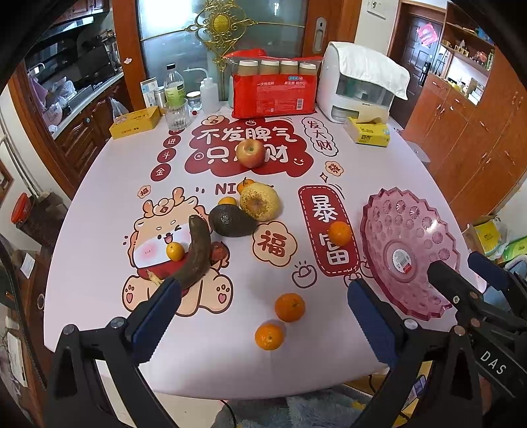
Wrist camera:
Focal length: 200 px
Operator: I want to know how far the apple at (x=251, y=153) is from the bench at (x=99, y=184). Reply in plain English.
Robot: The distance is about 0.436 m.
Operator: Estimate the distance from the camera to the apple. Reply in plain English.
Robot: Approximately 0.425 m.
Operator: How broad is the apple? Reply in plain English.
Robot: 0.066 m
